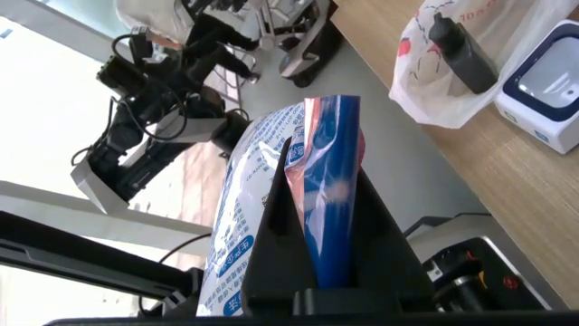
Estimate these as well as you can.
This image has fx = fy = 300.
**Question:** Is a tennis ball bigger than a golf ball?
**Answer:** Yes, a tennis ball is bigger than a golf ball.

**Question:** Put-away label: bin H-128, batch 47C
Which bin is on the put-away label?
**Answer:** The label gives bin H-128.

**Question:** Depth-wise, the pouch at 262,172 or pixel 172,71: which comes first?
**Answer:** pouch at 262,172

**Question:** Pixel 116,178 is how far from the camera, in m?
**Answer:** 0.619

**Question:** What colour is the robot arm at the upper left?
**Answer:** The robot arm is mostly black.

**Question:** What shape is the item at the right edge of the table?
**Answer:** Boxy with rounded corners

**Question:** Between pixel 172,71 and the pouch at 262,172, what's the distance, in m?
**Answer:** 0.503

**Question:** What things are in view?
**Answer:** A packet held in a gripper, a robot arm, a table, a plastic bag, a small bottle and a box-like item are in view.

